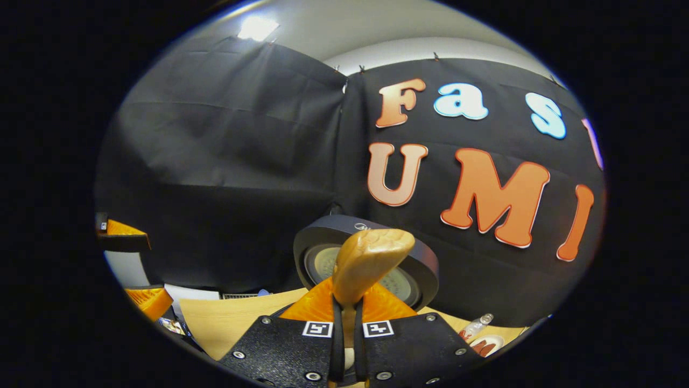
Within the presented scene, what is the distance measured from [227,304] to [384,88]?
1.273 meters

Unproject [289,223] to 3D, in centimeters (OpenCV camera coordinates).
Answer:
(-30.9, 16.5, 92.1)

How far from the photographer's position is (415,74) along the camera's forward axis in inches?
23.17

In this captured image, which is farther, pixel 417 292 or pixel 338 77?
pixel 338 77

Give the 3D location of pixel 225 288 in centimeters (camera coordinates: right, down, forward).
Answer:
(-78.5, 67.0, 77.1)

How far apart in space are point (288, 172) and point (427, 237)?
697 millimetres

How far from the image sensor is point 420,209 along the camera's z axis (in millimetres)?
566

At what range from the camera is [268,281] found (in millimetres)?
945

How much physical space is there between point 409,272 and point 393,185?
547 mm

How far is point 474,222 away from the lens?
16.90 inches

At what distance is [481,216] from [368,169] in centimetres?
53.6

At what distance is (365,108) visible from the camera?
810mm

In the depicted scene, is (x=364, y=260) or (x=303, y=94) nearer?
(x=364, y=260)

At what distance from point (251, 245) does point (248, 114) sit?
787 millimetres

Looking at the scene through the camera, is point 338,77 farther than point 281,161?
Yes

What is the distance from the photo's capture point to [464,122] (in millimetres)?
455

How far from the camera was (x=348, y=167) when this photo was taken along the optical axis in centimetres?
81.8

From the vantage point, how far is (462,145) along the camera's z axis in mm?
467

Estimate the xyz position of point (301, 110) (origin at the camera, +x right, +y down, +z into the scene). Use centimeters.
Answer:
(-22.8, -52.0, 78.0)

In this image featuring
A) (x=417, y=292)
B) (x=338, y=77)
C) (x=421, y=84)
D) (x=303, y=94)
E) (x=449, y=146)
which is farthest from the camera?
(x=338, y=77)

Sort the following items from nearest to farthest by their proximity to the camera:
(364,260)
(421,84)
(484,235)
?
(364,260), (484,235), (421,84)

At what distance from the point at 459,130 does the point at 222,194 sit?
1.026 metres

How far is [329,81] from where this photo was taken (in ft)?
2.885
